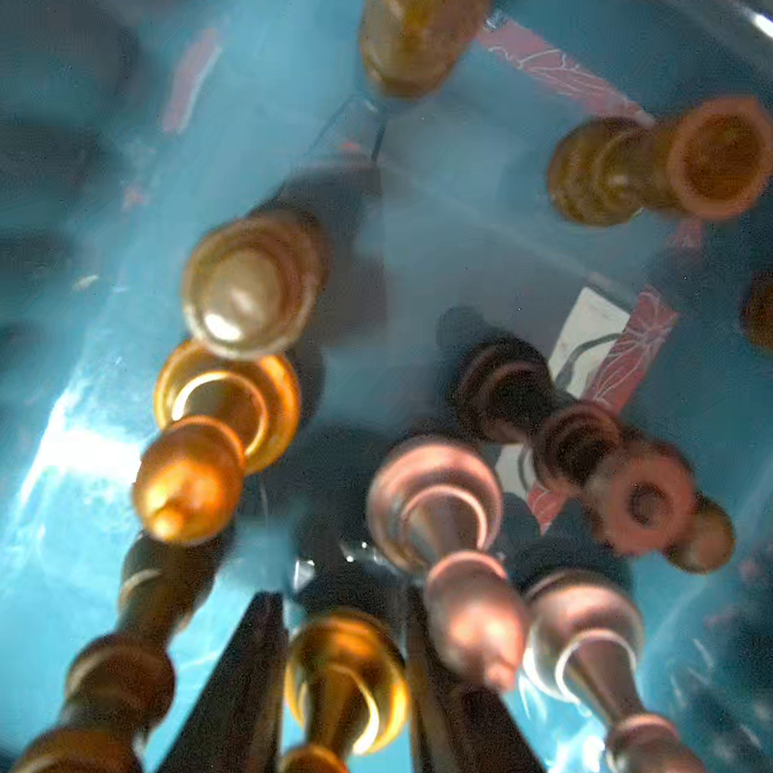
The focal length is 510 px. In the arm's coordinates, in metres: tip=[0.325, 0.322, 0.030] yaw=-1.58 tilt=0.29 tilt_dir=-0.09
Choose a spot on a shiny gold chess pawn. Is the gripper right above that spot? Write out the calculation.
Shiny gold chess pawn: pixel (344, 678)
Going straight down, the gripper lands at: (348, 574)
Error right in the picture ~ -0.001 m
Error up in the picture ~ -0.010 m
Picture right, in the arm's axes = (cos(yaw), sin(yaw)) = (cos(-1.58), sin(-1.58)) = (-0.009, -1.000)
Picture up, in the arm's axes = (-sin(yaw), cos(yaw)) = (1.000, -0.009)
Move = error right * picture right + error up * picture up = -0.001 * (-0.009, -1.000) + (-0.010) * (1.000, -0.009) = (-0.010, 0.001) m
New position = tip + move = (0.325, 0.322) + (-0.010, 0.001) = (0.315, 0.323) m
Length of the move = sqrt((-0.010)**2 + 0.001**2) = 0.010 m
Lined up (within 0.02 m)? 0.010 < 0.02, so yes
